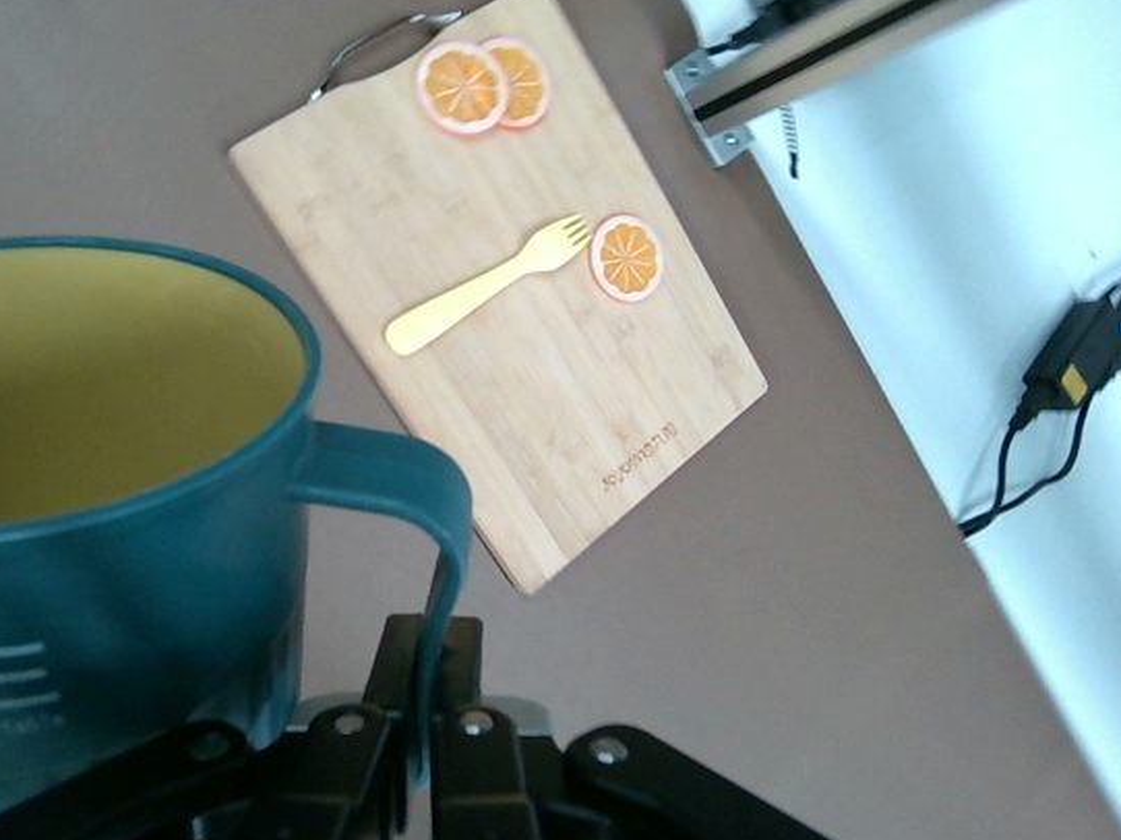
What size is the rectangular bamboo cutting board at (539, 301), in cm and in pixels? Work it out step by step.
Real size ≈ 32.2 cm
Edges: (387, 70), (659, 483)
Size in pixels = sqrt((659 - 387)^2 + (483 - 70)^2) = 495 px
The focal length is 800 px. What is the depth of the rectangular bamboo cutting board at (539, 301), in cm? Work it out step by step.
Distance = focal length * real size / size in pixels = 800 * 32.2 / 495 = 52.0 cm
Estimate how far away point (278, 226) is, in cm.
46.2
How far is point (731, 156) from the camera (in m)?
0.582
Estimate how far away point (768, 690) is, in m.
0.611
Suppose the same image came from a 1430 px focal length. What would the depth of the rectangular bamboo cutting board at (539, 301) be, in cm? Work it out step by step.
Distance = focal length * real size / size in pixels = 1430 * 32.2 / 495 = 93.0 cm
